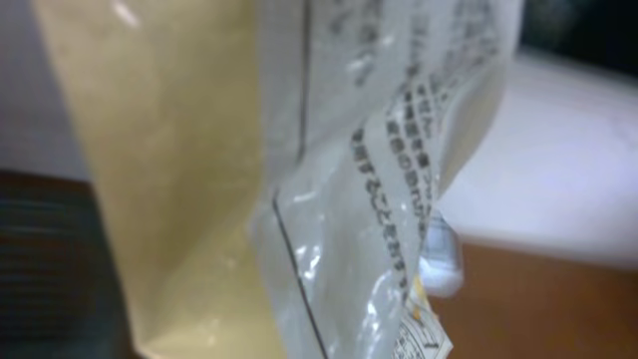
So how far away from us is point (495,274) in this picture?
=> About 72.1 cm
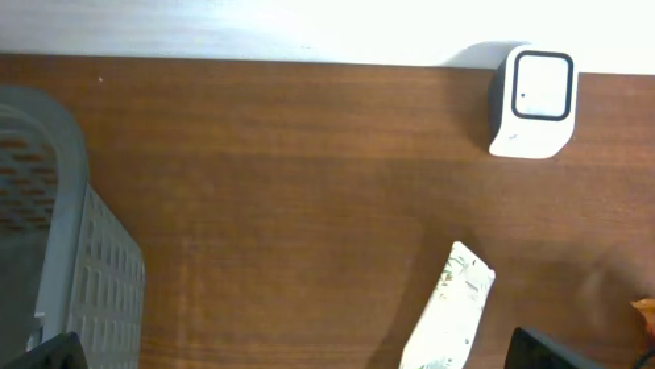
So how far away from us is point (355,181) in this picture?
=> About 58.0 cm
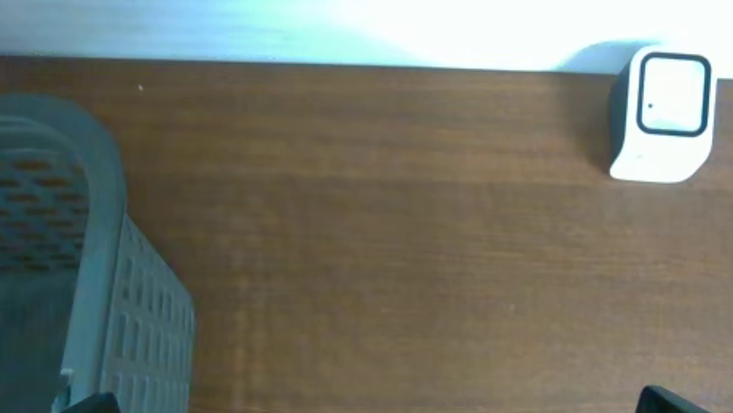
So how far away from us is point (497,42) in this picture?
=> About 59.8 cm
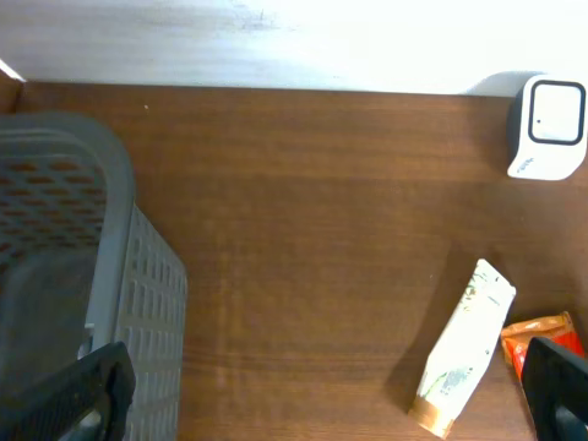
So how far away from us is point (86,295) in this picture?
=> About 54.6 cm
